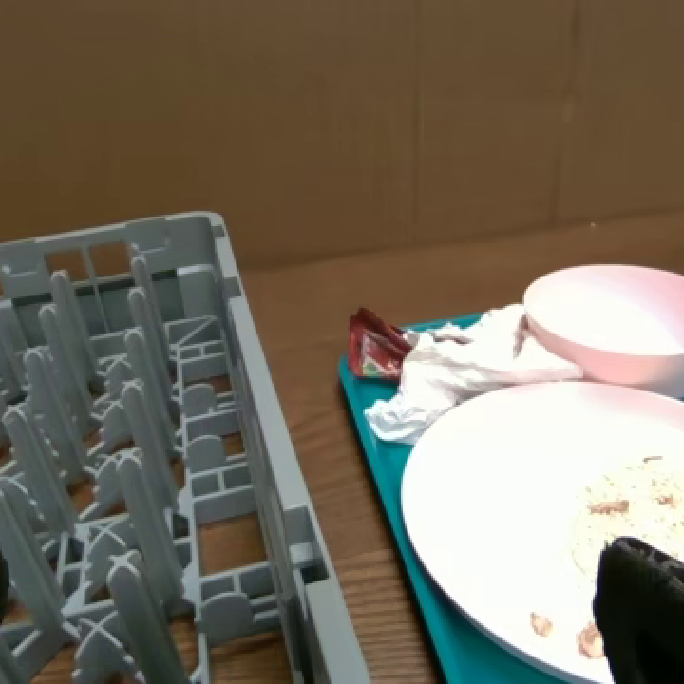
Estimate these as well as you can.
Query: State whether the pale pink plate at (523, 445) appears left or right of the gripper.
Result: Right
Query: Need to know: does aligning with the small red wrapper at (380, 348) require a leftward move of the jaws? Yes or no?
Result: No
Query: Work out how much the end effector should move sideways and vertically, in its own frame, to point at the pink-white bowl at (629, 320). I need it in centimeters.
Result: Right 21.9 centimeters, down 9.5 centimeters
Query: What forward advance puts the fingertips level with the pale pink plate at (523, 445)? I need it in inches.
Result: 8.2 inches
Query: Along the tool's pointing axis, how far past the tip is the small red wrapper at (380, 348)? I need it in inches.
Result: 11.6 inches
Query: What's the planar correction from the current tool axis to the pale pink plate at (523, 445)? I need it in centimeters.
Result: Right 12.0 centimeters, down 12.6 centimeters
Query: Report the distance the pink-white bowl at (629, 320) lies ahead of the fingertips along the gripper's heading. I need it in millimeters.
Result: 308 millimeters
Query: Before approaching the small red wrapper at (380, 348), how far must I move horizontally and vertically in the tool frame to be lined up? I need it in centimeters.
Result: Right 5.1 centimeters, down 11.0 centimeters
